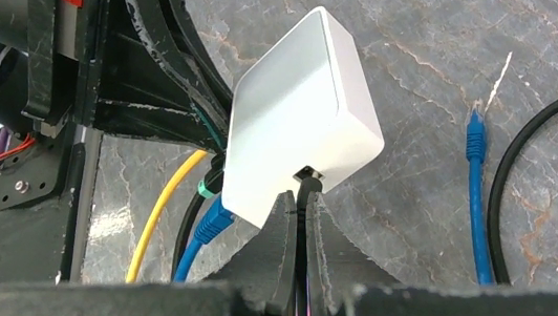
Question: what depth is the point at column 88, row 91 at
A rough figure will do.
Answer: 218 millimetres

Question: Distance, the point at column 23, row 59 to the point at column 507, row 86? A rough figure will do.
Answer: 388 millimetres

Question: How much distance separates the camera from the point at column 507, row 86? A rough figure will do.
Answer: 278 millimetres

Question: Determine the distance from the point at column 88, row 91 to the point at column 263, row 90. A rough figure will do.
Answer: 82 millimetres

